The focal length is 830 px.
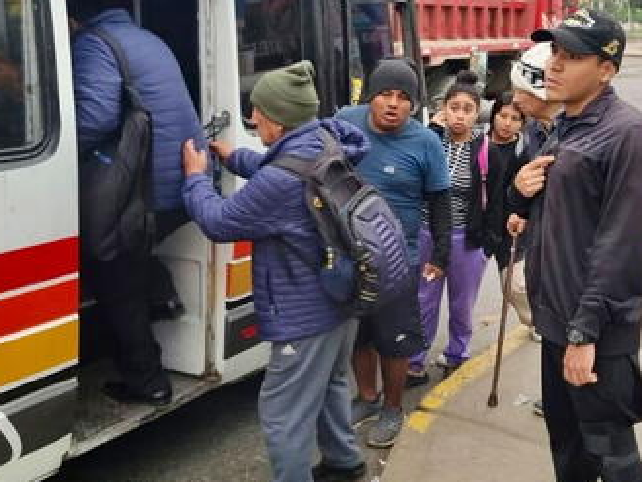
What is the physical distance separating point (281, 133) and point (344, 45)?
1552mm

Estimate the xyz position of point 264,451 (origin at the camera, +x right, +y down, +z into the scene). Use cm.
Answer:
(-25, 94, 377)

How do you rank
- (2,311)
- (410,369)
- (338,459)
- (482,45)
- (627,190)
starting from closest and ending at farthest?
1. (627,190)
2. (2,311)
3. (338,459)
4. (410,369)
5. (482,45)

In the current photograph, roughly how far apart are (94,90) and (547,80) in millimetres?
1536

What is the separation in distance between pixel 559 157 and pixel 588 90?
0.20 m

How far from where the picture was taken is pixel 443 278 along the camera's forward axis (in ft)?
13.4

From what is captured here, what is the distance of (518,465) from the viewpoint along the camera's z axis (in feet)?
11.3

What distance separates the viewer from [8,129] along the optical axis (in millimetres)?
2598

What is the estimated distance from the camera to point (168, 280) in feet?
11.8

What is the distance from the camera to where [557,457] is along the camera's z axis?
2.67m

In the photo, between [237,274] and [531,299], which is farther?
[237,274]

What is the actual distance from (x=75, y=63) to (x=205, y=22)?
65cm

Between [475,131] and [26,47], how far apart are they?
2.40m

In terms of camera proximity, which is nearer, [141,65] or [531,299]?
[531,299]

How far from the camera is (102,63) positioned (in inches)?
116

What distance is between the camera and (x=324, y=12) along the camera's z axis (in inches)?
157

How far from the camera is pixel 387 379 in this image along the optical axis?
12.3 ft

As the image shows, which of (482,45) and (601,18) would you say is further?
(482,45)

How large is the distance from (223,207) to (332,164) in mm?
386

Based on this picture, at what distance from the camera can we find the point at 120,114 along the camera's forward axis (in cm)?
296

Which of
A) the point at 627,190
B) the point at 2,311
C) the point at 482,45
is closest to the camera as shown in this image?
the point at 627,190

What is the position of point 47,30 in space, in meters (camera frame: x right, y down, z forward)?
(-0.87, -0.67, 2.67)

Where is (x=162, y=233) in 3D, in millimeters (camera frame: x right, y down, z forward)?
(-627, -33, 3338)
